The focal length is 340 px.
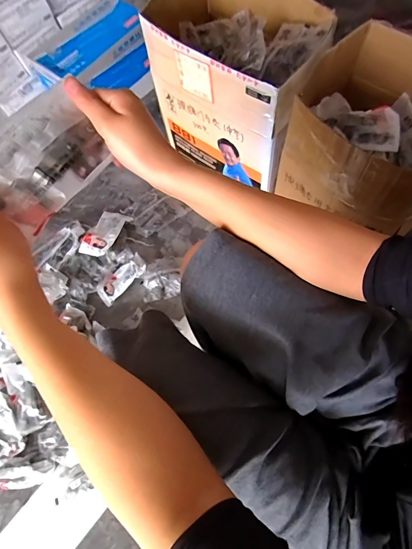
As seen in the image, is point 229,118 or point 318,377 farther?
point 229,118

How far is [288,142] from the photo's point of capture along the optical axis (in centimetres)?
61.8

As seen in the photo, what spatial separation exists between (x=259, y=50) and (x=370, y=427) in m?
0.608

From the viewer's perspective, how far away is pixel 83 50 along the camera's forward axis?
89.7 cm

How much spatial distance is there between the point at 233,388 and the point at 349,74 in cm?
67.3

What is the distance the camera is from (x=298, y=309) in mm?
323

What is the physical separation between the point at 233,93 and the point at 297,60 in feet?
0.415

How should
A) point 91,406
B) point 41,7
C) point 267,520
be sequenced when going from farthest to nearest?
1. point 41,7
2. point 267,520
3. point 91,406

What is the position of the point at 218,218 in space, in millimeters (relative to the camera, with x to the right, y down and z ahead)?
(14, -54, 344)

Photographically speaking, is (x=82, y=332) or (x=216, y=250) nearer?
(x=216, y=250)

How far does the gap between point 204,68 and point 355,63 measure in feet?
0.969

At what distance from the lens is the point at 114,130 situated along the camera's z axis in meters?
0.318

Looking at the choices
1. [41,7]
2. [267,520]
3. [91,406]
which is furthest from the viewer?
[41,7]

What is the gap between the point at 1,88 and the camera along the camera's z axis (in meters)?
0.904

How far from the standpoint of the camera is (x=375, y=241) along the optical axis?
1.008 ft

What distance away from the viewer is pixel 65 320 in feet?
2.496

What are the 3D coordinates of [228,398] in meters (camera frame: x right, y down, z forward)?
(0.023, 0.121, 0.322)

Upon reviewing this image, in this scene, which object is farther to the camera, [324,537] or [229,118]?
[229,118]

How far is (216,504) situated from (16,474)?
63.4 centimetres

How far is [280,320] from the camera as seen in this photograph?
319 millimetres

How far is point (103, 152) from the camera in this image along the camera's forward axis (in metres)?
0.342

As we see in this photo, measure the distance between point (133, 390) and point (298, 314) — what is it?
164 mm

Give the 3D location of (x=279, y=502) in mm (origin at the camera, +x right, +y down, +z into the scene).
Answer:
(71, 219, 309)
